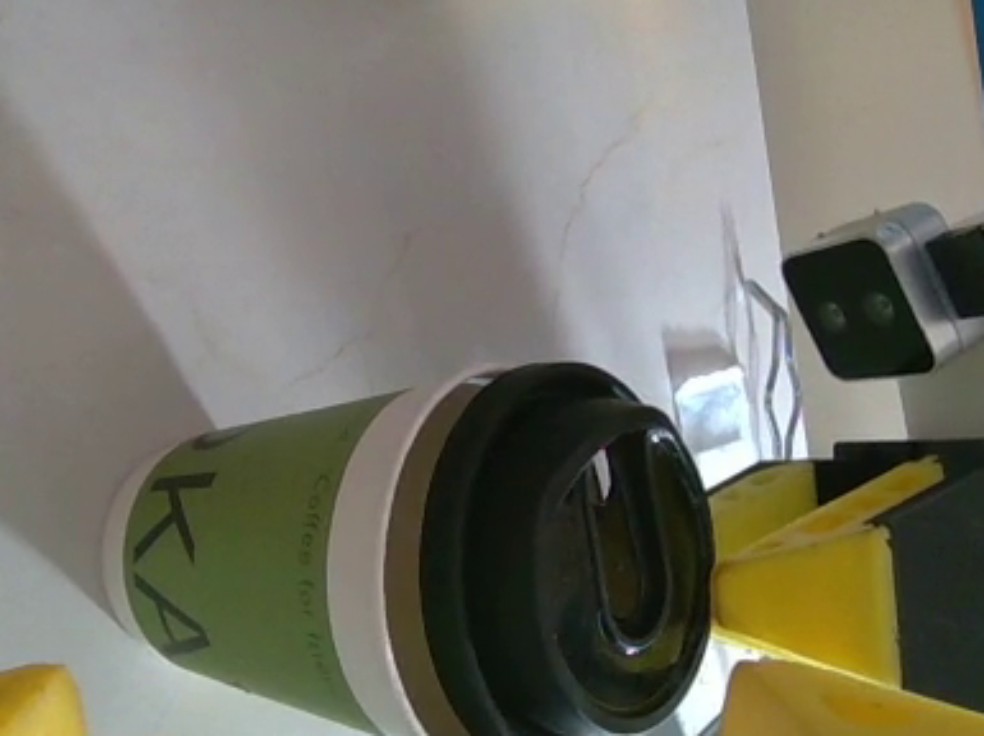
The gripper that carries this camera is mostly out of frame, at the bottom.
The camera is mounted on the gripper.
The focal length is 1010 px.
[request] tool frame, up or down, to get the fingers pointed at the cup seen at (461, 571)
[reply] down
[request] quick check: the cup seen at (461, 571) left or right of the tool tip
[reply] right
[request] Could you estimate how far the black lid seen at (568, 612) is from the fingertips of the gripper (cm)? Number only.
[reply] 10.9
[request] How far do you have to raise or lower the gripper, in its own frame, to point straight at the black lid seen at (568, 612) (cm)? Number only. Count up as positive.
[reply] -6.0
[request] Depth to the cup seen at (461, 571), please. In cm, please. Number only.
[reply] 19.2
